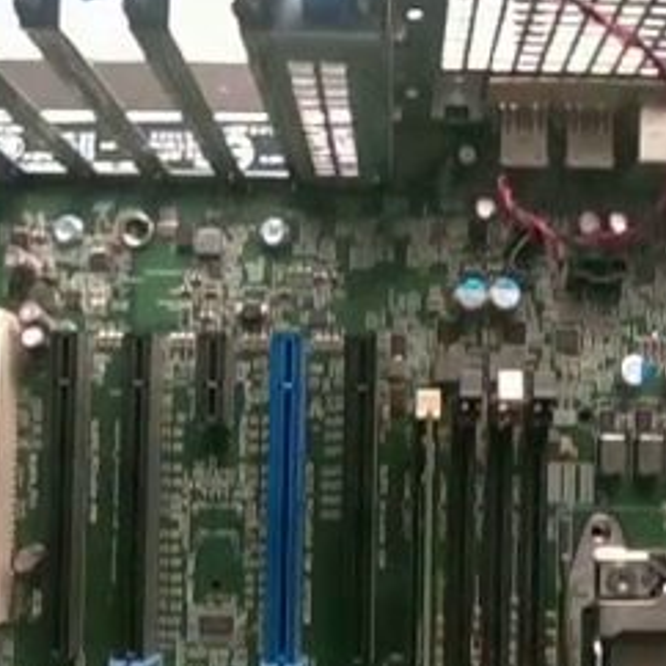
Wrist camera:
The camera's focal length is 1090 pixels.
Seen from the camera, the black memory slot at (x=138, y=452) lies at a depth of 11.8 in.
